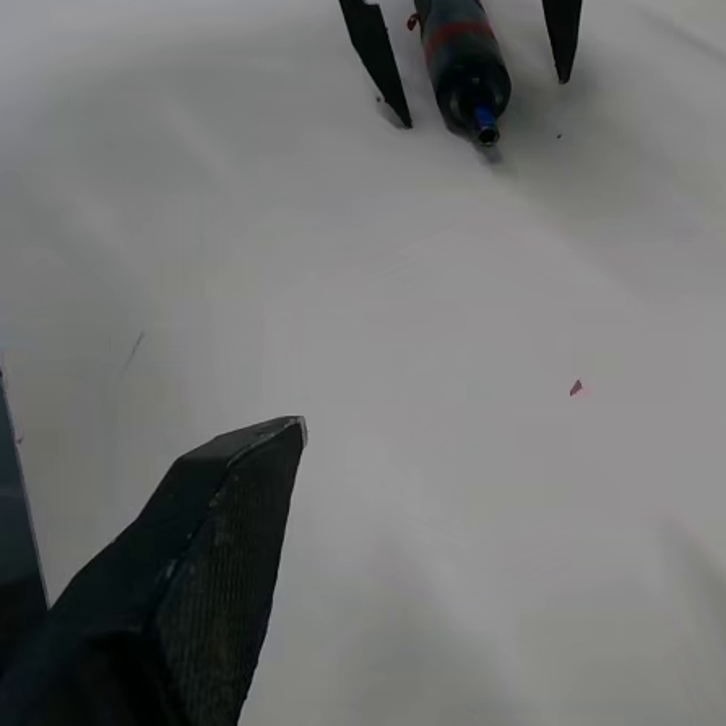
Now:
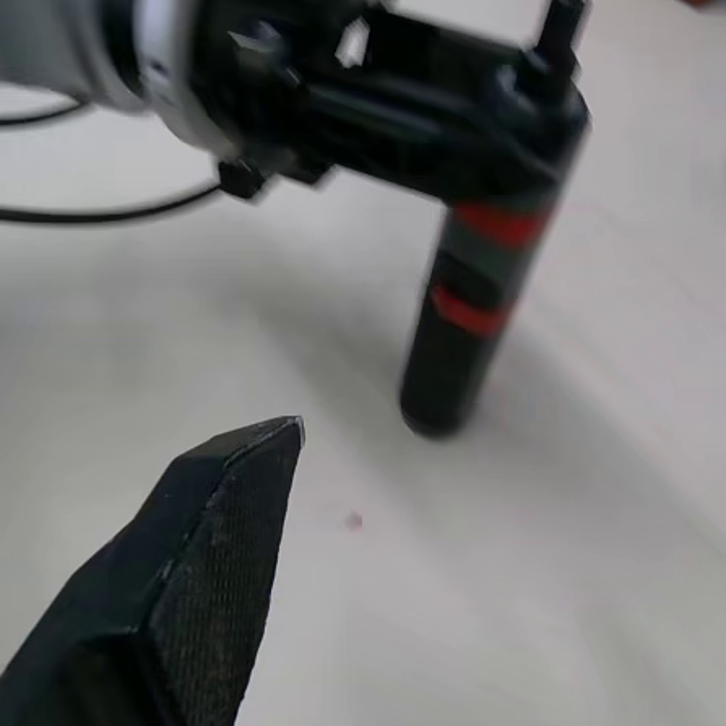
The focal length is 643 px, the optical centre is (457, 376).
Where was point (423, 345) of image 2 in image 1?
moved
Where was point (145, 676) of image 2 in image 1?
on the gripper
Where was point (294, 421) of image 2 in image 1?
on the gripper
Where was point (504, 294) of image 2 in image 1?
moved
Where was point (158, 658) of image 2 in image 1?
on the gripper
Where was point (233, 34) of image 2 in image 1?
out of view
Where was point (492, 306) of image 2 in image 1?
moved
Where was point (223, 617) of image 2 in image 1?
on the gripper
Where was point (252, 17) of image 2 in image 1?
out of view
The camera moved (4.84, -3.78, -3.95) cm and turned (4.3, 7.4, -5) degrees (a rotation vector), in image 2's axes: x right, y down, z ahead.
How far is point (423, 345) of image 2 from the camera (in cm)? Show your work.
In image 1: it moved, so can't triangulate
Depth ~ 24.2 cm
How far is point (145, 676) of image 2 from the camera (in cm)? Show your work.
In image 1: it moves with the camera, so can't triangulate
Depth ~ 5.7 cm
